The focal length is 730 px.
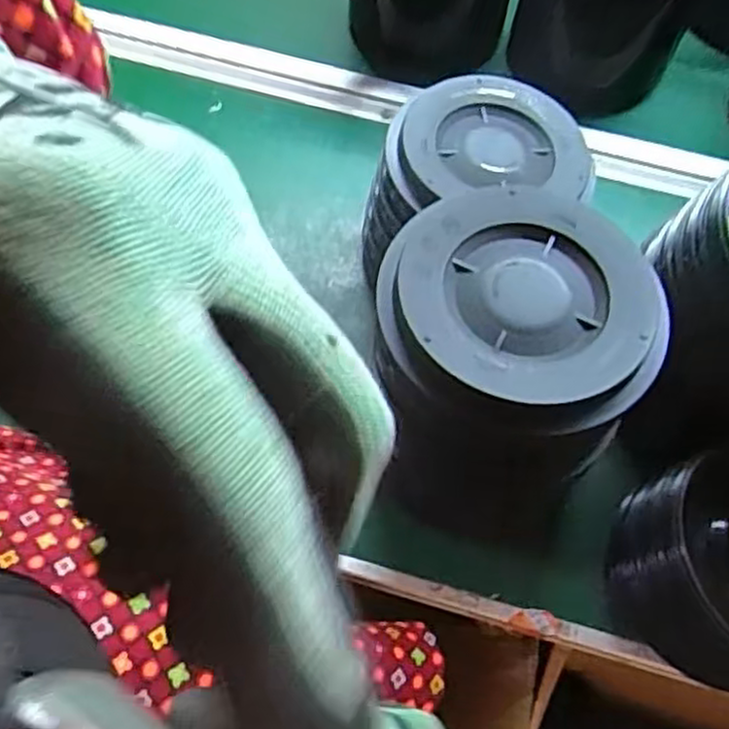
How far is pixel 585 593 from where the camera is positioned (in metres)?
0.407

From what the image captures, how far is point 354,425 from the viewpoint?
113 millimetres

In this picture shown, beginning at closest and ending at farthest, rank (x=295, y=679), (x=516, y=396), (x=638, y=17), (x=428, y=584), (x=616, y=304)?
(x=295, y=679) → (x=516, y=396) → (x=616, y=304) → (x=428, y=584) → (x=638, y=17)

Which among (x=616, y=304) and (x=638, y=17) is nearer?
(x=616, y=304)

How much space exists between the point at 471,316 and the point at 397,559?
170 millimetres

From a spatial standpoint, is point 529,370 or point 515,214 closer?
point 529,370

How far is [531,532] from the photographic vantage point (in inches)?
16.13

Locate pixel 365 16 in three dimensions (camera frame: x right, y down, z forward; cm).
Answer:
(0.1, -28.2, 58.9)

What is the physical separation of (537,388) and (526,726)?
9.02 inches

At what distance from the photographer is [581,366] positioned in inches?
11.38

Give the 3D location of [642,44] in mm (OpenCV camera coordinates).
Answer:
(226, -260, 591)

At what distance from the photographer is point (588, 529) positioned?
0.416 m

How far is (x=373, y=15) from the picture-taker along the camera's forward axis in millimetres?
587

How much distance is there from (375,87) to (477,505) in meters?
0.339

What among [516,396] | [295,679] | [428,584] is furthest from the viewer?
[428,584]

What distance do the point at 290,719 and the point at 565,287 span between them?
0.817 ft

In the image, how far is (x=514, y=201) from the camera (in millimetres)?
329

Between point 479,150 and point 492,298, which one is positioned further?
point 479,150

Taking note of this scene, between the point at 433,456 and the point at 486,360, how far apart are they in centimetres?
13.1

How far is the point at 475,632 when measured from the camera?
435 mm

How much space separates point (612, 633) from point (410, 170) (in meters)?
0.278

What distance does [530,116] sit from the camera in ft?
1.417

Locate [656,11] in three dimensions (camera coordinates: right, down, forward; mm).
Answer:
(233, -282, 581)
